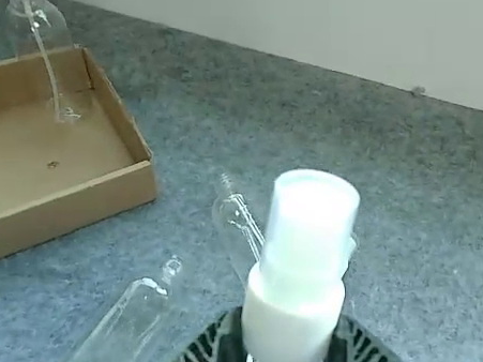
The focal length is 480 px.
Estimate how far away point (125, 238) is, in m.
0.350
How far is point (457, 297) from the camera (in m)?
0.353
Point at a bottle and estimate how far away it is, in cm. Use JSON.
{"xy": [36, 25], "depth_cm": 33.5}
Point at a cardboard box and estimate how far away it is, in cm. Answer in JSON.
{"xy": [36, 179], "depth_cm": 36.8}
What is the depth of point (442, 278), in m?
0.360
